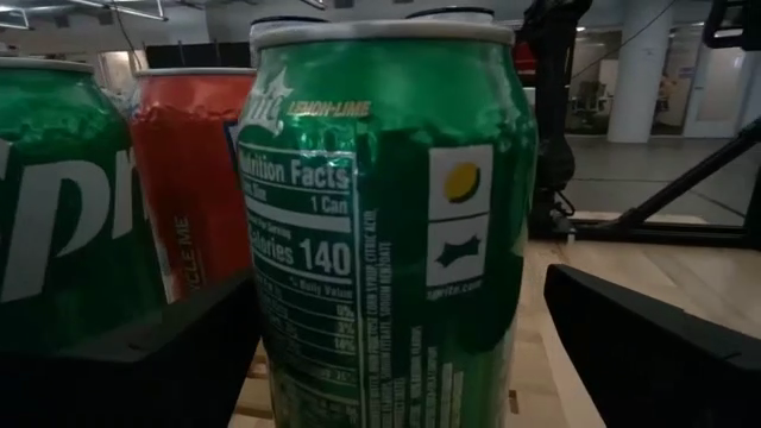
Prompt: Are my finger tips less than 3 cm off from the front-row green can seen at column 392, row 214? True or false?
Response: false

